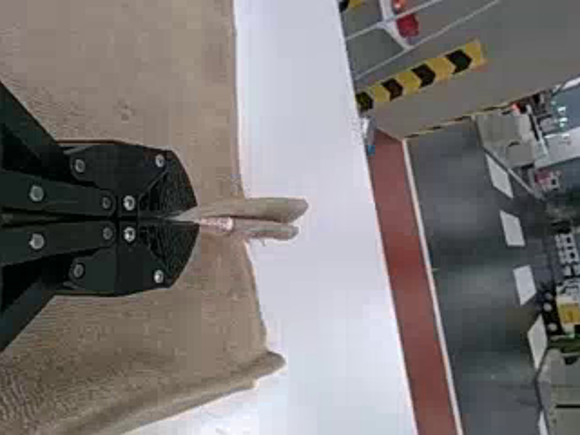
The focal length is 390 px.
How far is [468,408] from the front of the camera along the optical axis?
119.42 inches

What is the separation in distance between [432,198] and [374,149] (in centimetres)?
110.8

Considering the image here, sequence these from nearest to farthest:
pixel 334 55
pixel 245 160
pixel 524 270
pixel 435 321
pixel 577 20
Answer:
pixel 245 160 → pixel 334 55 → pixel 577 20 → pixel 435 321 → pixel 524 270

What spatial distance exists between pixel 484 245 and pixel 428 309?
2294 millimetres

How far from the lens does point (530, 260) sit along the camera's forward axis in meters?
7.35

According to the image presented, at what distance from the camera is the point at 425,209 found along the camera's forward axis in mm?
3260

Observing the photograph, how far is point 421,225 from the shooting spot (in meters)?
3.10

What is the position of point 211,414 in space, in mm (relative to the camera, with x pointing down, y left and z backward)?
(126, 50, -257)

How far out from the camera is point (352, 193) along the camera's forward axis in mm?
467

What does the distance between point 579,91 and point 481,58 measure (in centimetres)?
1313.9

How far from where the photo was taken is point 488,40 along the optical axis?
1.83m

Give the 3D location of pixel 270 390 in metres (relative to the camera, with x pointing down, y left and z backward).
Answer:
(0.130, 0.014, -0.299)

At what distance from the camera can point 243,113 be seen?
35.3 cm

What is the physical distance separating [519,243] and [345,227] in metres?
7.53

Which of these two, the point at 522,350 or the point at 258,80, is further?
the point at 522,350

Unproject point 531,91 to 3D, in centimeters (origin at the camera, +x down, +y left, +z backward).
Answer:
(-79.2, -151.6, -230.7)

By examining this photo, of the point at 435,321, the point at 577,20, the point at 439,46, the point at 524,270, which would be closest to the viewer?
the point at 577,20

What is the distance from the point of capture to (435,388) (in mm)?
2638

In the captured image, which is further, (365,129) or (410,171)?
(410,171)

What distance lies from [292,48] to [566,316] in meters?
8.59

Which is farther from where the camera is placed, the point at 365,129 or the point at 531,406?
the point at 531,406

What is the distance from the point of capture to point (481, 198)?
5.14 metres

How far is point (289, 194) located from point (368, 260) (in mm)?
146
